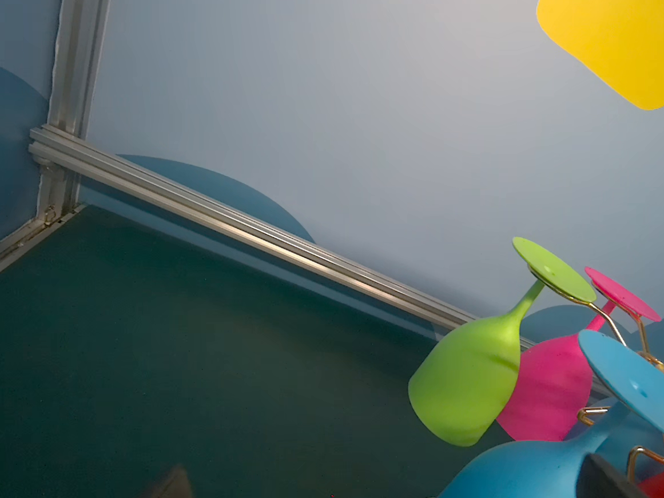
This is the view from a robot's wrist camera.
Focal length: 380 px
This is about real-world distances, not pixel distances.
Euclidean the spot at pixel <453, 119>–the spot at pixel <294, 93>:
221 mm.
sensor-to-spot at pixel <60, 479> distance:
324 mm.
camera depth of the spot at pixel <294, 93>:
522 mm.
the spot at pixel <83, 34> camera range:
494 mm.
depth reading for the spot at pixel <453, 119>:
530 mm.
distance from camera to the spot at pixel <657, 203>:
577 mm.
